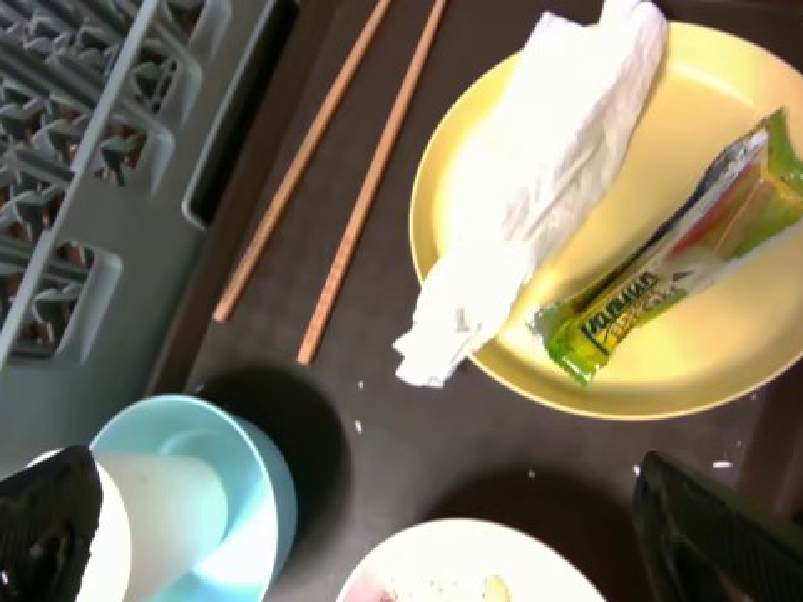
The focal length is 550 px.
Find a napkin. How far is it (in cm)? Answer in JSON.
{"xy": [541, 166], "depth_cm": 24.3}
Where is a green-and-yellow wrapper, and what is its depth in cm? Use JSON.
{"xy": [760, 193], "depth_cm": 23.0}
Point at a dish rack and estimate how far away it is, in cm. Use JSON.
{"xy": [32, 111], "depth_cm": 39.1}
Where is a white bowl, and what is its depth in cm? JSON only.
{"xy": [452, 552], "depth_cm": 23.3}
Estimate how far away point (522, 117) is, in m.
0.26
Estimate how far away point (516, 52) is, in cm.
29.0
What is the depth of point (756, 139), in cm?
22.6
